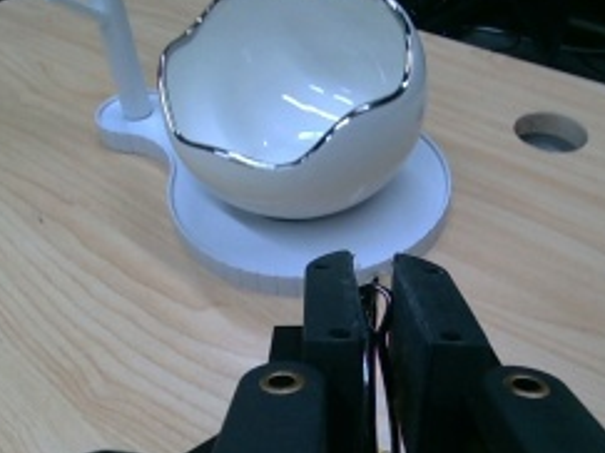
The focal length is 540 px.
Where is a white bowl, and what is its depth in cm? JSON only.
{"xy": [295, 68], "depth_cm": 32.1}
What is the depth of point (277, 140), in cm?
30.7
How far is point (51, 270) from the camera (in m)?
0.299
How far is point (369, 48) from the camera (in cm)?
29.1
